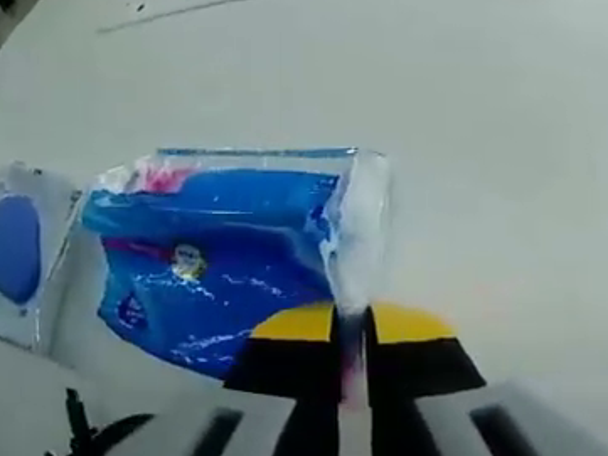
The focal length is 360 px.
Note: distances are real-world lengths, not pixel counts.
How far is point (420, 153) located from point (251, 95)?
0.341 ft

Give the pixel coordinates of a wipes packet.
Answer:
[7, 248]

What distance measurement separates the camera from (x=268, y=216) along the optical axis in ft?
0.39

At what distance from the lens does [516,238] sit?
128mm

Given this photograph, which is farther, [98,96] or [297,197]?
[98,96]

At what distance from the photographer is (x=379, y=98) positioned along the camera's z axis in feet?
0.56

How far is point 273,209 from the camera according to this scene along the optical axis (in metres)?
0.12

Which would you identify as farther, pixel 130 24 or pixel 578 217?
pixel 130 24

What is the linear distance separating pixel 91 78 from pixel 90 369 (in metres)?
0.25

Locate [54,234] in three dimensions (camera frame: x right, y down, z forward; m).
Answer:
(-0.152, 0.013, 0.179)

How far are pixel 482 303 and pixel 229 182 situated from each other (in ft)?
0.35

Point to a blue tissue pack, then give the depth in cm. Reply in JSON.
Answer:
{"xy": [213, 254], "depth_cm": 13.3}

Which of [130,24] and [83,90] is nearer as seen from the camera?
[83,90]

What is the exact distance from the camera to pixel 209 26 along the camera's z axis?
0.795ft

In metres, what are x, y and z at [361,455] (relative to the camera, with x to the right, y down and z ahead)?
(0.017, 0.088, 0.115)

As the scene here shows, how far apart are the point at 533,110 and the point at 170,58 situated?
0.25m

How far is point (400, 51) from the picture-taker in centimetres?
18.1

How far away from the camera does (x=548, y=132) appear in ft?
0.45

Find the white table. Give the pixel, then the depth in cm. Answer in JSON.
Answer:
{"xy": [566, 93], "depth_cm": 14.1}

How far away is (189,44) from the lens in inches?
9.40
